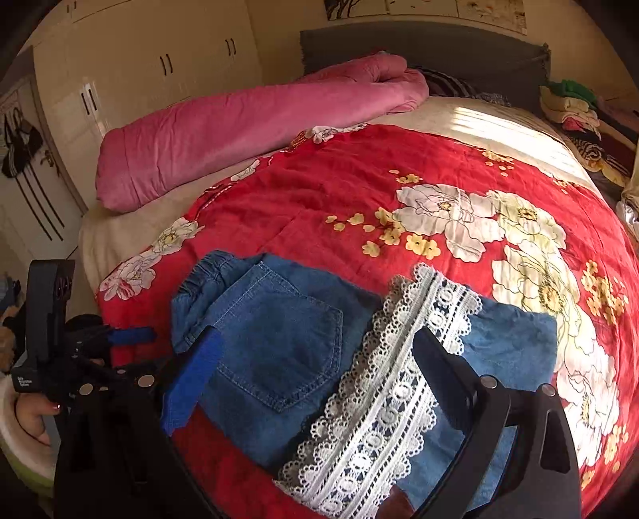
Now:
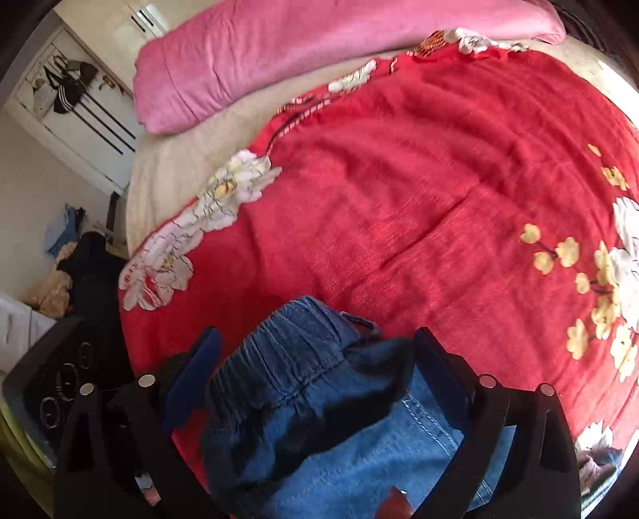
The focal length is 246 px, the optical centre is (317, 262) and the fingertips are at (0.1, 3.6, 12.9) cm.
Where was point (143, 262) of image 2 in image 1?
[118, 275]
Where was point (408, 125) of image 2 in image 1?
[271, 191]
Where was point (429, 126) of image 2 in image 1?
[281, 190]
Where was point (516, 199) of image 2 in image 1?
[323, 208]
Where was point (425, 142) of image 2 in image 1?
[278, 198]
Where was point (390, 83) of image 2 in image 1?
[263, 171]
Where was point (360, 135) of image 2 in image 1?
[247, 201]
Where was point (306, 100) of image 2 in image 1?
[218, 186]
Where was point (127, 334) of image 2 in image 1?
[108, 313]
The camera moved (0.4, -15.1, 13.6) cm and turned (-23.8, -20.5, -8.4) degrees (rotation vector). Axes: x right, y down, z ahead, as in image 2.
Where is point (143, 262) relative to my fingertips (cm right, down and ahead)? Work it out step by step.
Match in image 1: (118, 275)
Lens distortion: noticeable, but triangulation still works here
Without the rotation = (118, 275) rotated by (23.8, 20.5, 8.4) degrees = (233, 155)
Disparity in y = 155 − 262 = -107 px
Pixels from centre = 155 − 262 = -107 px
Depth = (focal length × move down − pixels from centre × move ahead) / disparity = (246 × (-15.1) − (-107) × 13.6) / (-107) = (-3714.6 − (-1455.2)) / (-107) = -2259.4 / (-107) = 21.1 cm
Right of the camera ≈ -18.3 cm
Down from the camera ≈ -0.1 cm
Offset = (right, down, depth) − fingertips = (-18.3, -0.1, 21.1) − (0.1, 3.6, 12.9) = (-18.4, -3.7, 8.2) cm
Would the fingertips close on that exact spot? no
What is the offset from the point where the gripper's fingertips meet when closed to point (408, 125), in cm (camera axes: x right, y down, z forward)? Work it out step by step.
Match in image 1: (271, 191)
Lens distortion: too large to triangulate
Depth by eye ≈ 17.8 cm
Right of the camera ≈ 7.9 cm
Down from the camera ≈ -11.9 cm
Offset = (right, down, depth) − fingertips = (7.9, -11.9, 17.8) − (0.1, 3.6, 12.9) = (7.8, -15.5, 4.9) cm
Would the fingertips close on that exact spot? no
